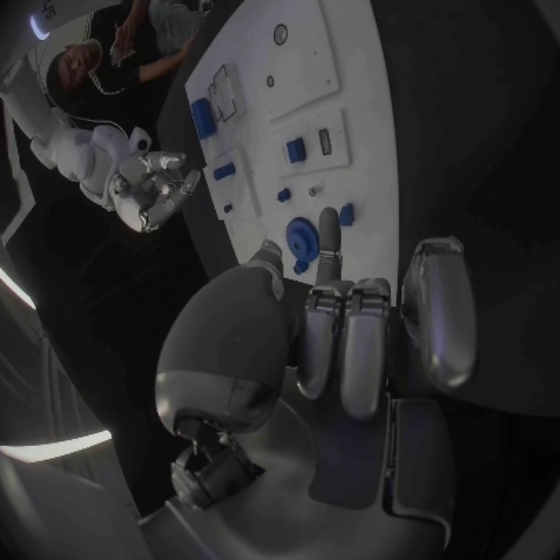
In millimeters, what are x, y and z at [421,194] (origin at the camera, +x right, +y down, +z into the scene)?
(147, -69, 149)

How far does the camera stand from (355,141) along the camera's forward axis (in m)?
0.17

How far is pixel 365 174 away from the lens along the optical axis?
17.9cm

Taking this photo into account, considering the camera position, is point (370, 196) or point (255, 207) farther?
point (255, 207)

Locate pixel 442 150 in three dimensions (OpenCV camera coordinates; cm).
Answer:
(15.3, -9.6, 11.5)

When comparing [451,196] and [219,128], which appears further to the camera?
[219,128]

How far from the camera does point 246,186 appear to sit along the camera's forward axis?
30.3 cm

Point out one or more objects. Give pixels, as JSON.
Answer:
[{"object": "board", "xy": [319, 29]}]

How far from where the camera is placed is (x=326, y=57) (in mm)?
131

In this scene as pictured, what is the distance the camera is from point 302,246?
0.888ft

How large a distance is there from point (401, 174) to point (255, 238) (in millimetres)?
289

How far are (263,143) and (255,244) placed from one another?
176 millimetres

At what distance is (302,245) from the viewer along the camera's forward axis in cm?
26.9

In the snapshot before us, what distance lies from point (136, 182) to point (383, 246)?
0.38 metres

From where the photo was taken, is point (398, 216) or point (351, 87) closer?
point (351, 87)

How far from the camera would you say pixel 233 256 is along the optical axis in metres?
0.50

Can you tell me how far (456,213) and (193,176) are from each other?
35.0cm

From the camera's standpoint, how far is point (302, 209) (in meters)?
0.27
